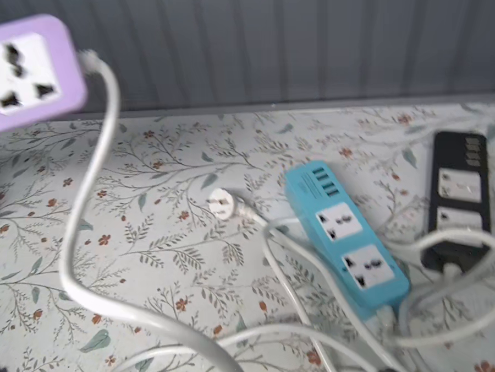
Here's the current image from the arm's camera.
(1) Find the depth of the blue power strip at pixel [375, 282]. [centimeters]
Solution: 32.8 cm.
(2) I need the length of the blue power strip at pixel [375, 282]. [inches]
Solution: 6.2 in.
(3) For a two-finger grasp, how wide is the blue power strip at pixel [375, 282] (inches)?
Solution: 2.2 in.
